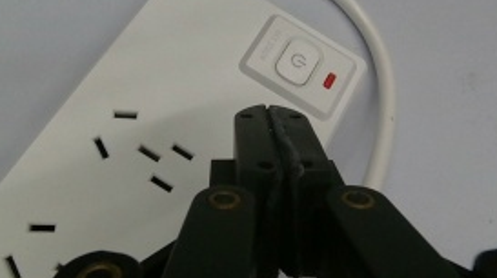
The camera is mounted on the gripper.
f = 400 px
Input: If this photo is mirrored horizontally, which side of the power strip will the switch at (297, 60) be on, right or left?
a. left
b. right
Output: a
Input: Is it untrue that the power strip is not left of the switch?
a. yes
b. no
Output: a
